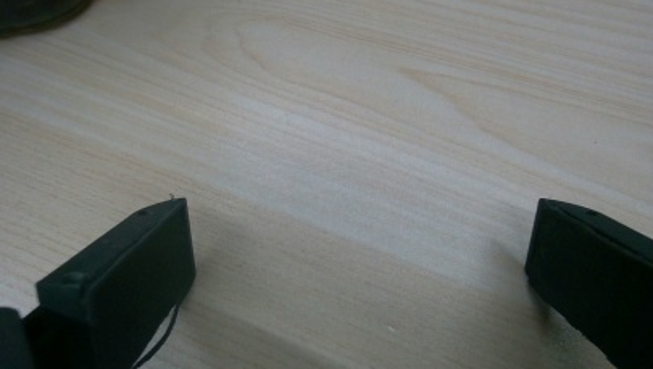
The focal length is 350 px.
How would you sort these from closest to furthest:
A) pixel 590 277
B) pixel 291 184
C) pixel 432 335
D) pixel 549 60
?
pixel 590 277, pixel 432 335, pixel 291 184, pixel 549 60

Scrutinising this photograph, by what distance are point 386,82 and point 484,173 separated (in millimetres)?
49

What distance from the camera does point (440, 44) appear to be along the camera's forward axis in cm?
14.1

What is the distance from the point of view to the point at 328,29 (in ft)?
0.479

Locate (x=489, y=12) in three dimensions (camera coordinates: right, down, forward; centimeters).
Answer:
(7.0, -7.4, 15.0)

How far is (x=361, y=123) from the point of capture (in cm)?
12.4

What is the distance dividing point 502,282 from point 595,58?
0.104 metres

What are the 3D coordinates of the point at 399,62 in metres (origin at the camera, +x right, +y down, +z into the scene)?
(0.028, -0.048, 0.137)

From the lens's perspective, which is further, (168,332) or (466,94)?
(466,94)

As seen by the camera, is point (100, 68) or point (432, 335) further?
point (100, 68)

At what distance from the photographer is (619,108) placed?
0.413ft

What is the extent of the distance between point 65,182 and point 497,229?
0.138m

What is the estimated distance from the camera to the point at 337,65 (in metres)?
0.137

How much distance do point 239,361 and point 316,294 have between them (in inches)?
1.02

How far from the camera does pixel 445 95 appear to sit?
0.424ft

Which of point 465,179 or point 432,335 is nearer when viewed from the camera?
point 432,335

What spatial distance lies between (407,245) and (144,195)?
8.4 cm

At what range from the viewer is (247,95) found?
13.0cm

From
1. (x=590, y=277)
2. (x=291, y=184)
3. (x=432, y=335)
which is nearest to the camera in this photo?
(x=590, y=277)

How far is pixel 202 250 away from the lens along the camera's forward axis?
10.3cm

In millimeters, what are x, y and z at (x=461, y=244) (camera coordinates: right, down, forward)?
(40, 18, 103)

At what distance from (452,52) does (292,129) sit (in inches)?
2.85

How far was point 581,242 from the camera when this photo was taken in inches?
2.80
